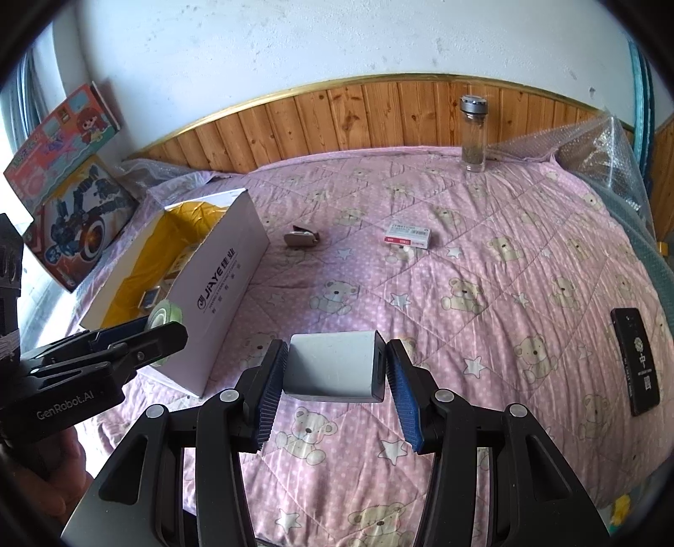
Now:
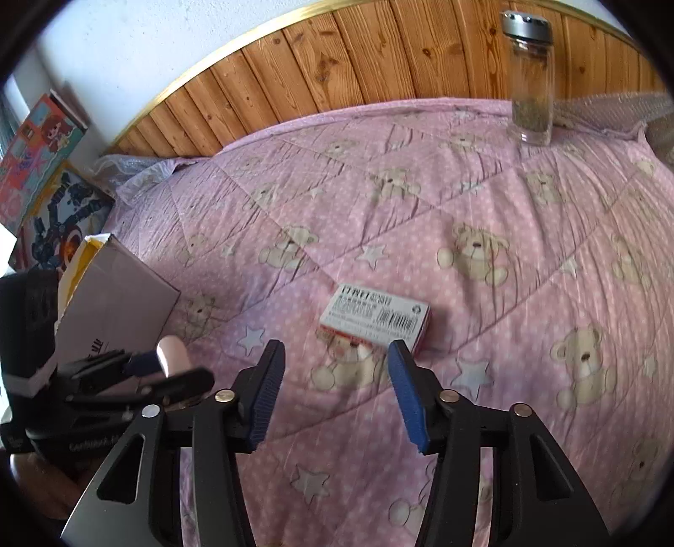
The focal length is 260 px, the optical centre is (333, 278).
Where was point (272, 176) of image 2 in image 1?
[319, 186]
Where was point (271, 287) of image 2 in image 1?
[347, 233]
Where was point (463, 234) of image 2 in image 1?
[438, 209]
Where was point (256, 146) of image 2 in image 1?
[293, 168]
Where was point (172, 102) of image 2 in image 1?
[221, 123]
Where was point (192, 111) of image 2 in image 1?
[239, 134]
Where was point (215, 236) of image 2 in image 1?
[288, 216]
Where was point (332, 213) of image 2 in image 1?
[370, 203]
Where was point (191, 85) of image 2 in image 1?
[244, 114]
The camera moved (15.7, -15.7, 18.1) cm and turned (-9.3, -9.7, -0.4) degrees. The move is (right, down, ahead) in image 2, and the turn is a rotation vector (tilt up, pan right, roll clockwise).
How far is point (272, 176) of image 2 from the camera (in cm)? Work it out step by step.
In image 1: (319, 186)
Lens distortion: too large to triangulate
Estimated depth ≈ 36.2 cm
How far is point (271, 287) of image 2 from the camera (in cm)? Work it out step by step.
In image 1: (347, 233)
Lens distortion: small
With the camera's turn undone = (347, 233) rotated by (9.3, 9.7, 0.4) degrees = (394, 186)
Shift in x = 394 - 271 = 123 px
Pixels from centre = 394 - 333 = 61 px
Depth = (focal length × move right - pixels from centre × move ahead) / shift = (260 × 15.7 - 61 × 18.1) / 123 = (4082 - 1104.1) / 123 = 2977.9 / 123 = 24.2 cm
